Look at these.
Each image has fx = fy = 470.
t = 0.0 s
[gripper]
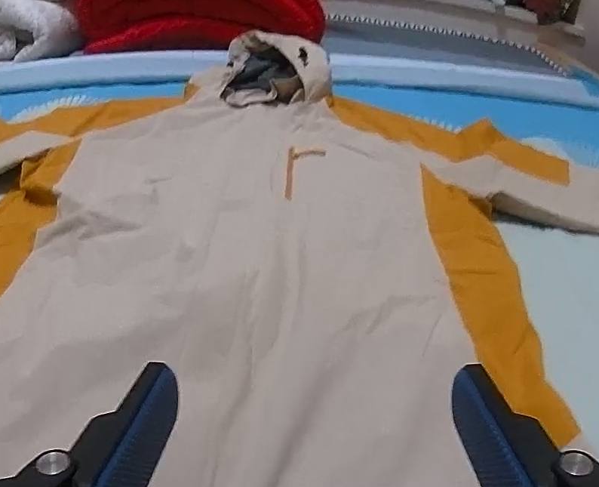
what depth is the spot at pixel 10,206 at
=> 49.5 cm
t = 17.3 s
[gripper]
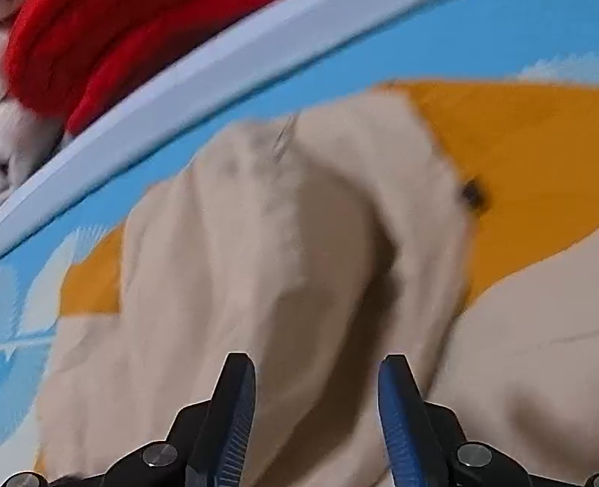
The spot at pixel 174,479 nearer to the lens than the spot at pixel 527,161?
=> Yep
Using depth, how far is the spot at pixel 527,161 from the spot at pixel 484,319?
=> 11.3 cm
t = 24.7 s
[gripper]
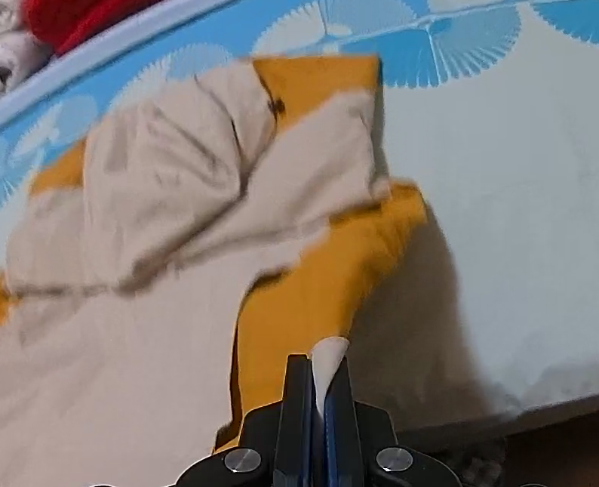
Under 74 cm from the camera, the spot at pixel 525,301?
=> Yep
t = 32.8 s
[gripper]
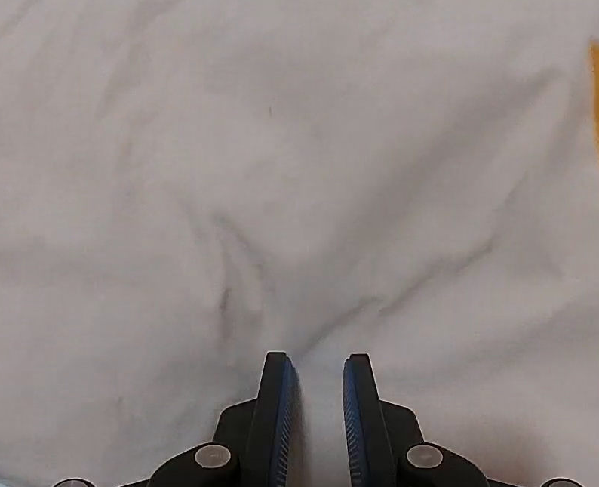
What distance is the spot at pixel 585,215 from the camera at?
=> 15.3 cm
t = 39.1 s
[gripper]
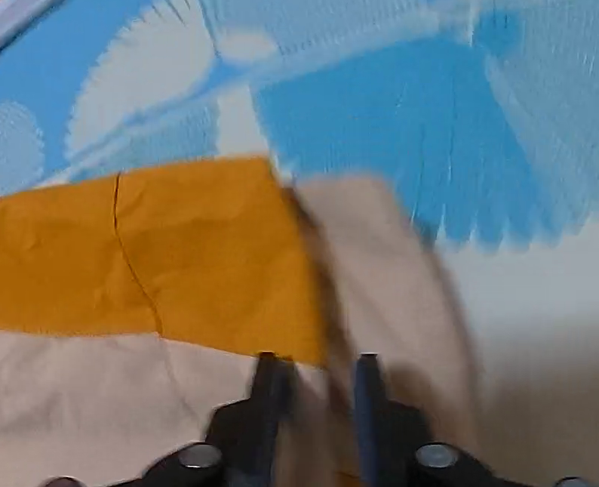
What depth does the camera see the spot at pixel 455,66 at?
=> 22.4 cm
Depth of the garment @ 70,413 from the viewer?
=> 15.8 cm
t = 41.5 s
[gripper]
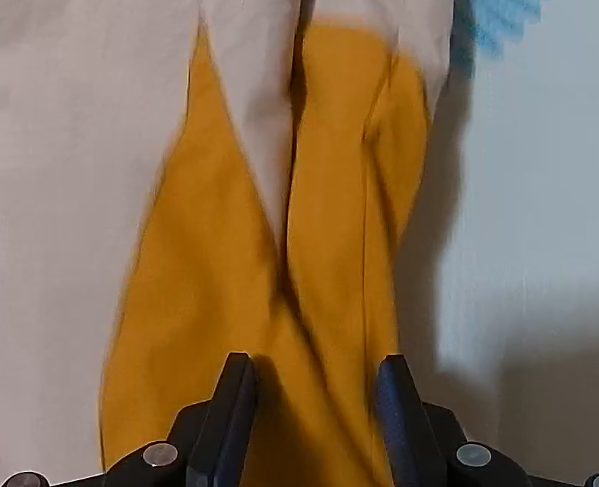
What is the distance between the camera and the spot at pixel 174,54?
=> 15.2 cm
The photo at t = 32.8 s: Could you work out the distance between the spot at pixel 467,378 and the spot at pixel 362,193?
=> 6.9 cm
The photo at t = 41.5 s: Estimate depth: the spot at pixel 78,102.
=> 16.2 cm
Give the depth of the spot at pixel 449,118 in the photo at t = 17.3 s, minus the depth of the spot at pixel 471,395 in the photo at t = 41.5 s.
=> 18.4 cm
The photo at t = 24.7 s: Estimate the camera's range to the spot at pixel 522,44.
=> 52.5 cm
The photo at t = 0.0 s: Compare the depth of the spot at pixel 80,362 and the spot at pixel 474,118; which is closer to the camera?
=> The spot at pixel 80,362
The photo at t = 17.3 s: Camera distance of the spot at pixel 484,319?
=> 25.8 cm
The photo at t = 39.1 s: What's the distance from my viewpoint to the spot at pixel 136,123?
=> 27.7 cm
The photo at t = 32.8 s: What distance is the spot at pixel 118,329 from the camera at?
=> 13.8 cm
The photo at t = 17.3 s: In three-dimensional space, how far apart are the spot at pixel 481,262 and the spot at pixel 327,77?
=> 27.1 cm
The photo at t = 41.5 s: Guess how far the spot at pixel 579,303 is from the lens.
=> 14.3 cm
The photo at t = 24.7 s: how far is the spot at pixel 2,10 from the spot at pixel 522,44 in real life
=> 123.6 cm
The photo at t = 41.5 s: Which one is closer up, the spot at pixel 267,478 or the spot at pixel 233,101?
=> The spot at pixel 267,478
